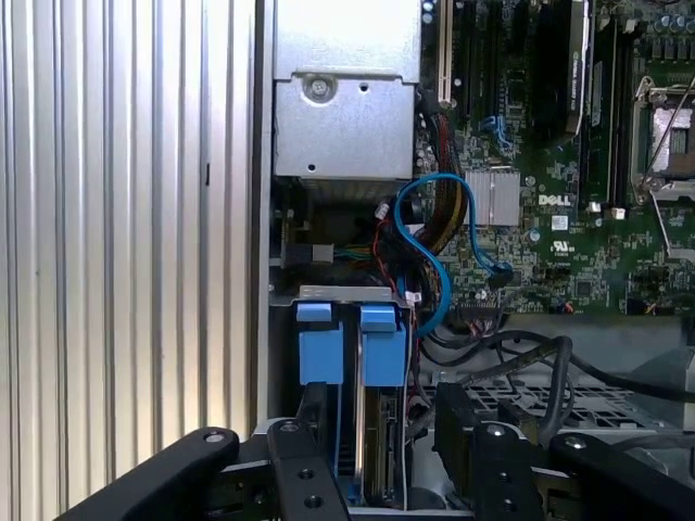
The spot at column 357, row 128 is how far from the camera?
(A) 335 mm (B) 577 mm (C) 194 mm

C

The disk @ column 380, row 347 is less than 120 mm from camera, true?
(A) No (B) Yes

A

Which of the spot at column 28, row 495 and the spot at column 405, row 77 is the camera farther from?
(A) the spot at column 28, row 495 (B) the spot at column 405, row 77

A

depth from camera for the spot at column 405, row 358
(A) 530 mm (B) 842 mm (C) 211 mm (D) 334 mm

C

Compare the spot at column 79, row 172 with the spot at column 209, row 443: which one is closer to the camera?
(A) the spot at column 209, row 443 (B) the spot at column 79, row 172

A

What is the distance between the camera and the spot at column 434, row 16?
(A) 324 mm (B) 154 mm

A

